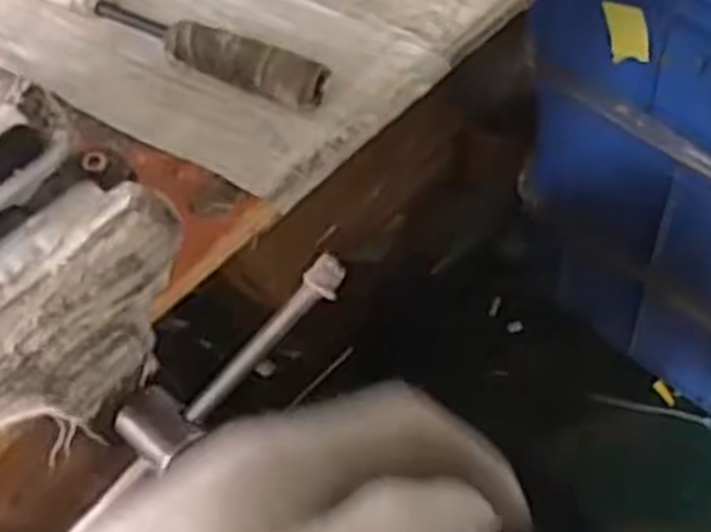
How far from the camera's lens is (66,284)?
0.345m

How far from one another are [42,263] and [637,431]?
966 millimetres

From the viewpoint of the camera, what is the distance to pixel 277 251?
105.8cm

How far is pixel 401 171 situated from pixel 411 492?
2.812ft

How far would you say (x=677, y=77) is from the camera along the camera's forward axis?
2.401 feet

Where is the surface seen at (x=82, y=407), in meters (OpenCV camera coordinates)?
(-0.092, 0.047, 0.356)

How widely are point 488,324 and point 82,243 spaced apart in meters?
0.976

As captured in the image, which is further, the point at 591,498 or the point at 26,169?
the point at 591,498

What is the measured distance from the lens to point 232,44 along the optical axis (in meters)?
0.508

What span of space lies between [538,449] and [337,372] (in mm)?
296

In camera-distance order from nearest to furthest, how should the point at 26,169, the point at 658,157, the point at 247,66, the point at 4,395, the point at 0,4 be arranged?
the point at 4,395 < the point at 26,169 < the point at 247,66 < the point at 0,4 < the point at 658,157

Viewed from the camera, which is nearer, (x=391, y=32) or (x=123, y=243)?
(x=123, y=243)

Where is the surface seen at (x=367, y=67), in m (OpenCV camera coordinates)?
(0.006, -0.106, 0.522)

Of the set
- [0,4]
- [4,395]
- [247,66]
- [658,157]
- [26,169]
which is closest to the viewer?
[4,395]

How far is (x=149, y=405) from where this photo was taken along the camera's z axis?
15.04 inches

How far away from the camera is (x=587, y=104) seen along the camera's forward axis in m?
0.844

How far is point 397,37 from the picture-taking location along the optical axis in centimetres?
53.0

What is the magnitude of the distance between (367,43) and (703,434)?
82.6 centimetres

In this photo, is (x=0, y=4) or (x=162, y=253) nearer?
(x=162, y=253)

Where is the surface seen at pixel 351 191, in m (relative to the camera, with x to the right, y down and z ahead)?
(-0.003, -0.080, 1.061)

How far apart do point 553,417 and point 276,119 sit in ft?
2.726

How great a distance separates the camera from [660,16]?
27.36 inches

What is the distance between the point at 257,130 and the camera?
513mm
